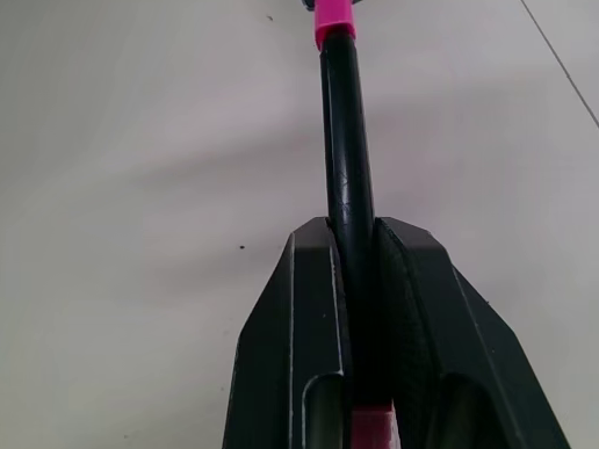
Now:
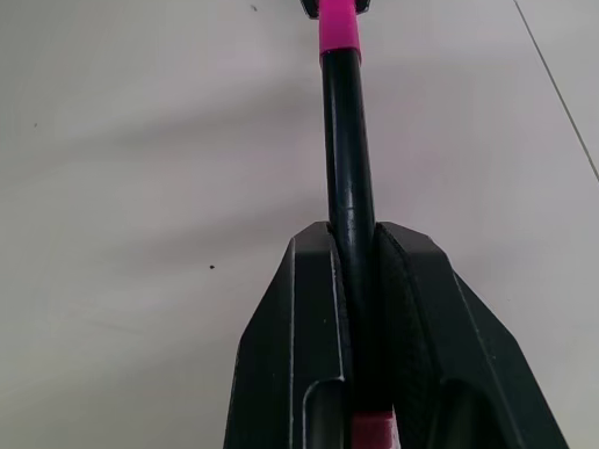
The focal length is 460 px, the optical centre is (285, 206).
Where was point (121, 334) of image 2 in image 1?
[154, 310]
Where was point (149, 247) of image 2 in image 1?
[177, 232]
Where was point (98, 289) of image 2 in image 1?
[132, 271]
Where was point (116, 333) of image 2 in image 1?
[150, 309]
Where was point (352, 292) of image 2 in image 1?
on the gripper
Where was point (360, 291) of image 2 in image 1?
on the gripper
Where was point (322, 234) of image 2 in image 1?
on the gripper
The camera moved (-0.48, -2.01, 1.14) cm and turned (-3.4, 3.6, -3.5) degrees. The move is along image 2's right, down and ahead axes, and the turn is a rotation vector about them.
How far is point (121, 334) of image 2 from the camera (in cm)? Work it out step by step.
Same point in image 1: (154, 310)
Lens distortion: small
Without the rotation = (154, 310) rotated by (3.4, -3.6, 3.5) degrees = (118, 274)
Shift in y = 274 - 334 = -60 px
Pixels from centre = 274 - 206 = 68 px
Depth = (focal length * move down - pixels from centre * move ahead) / shift = (460 * (-2.01) - 68 * 1.14) / (-60) = (-924.6 - 77.52) / (-60) = -1002.12 / (-60) = 16.7 cm
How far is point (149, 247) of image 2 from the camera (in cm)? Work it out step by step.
Same point in image 1: (177, 232)
Lens distortion: small
Without the rotation = (177, 232) rotated by (3.4, -3.6, 3.5) degrees = (146, 197)
Shift in y = 197 - 247 = -50 px
Pixels from centre = 197 - 206 = -9 px
Depth = (focal length * move down - pixels from centre * move ahead) / shift = (460 * (-2.01) - (-9) * 1.14) / (-50) = (-924.6 - (-10.26)) / (-50) = -914.34 / (-50) = 18.3 cm
